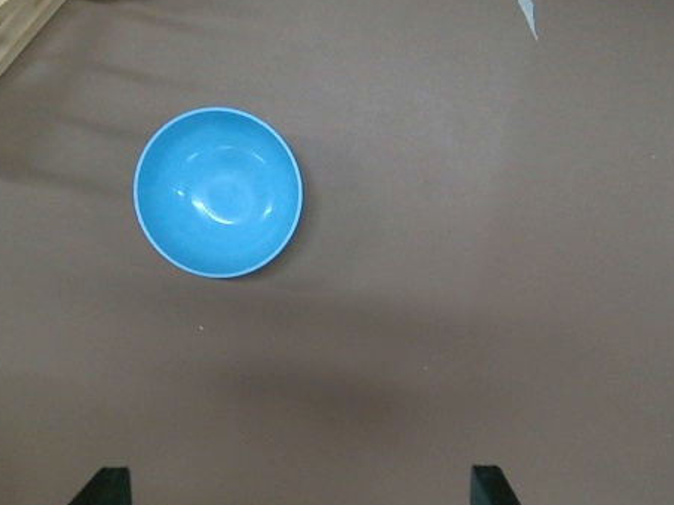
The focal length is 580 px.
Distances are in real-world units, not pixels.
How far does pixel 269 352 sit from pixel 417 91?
26.7cm

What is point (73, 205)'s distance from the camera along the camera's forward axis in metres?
0.516

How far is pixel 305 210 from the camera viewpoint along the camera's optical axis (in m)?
0.512

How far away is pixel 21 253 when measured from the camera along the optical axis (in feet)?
1.709

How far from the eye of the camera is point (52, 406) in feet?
1.751

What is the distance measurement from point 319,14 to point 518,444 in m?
0.426

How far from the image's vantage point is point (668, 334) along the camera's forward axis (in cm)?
51.6

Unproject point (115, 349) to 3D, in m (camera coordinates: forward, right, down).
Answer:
(0.527, -0.204, 0.090)

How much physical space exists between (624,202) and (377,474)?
33.2 cm

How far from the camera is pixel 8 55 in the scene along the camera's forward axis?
0.495 metres

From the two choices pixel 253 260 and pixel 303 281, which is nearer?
pixel 253 260

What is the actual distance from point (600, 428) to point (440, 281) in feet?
0.668

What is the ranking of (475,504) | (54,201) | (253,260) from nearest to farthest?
(475,504)
(253,260)
(54,201)

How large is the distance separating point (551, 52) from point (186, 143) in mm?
321

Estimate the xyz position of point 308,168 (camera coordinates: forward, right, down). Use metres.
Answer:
(0.509, -0.026, -0.074)

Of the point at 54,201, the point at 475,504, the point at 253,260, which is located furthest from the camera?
the point at 54,201

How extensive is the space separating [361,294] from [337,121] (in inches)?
6.10

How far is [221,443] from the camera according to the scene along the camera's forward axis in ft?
1.750

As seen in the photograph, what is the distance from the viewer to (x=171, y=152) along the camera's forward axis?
0.473m

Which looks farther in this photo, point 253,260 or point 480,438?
point 480,438

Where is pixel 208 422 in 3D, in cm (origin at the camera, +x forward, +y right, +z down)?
(53.2, -11.9, 15.8)

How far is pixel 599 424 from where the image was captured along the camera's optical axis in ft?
1.721

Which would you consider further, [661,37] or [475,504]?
[661,37]
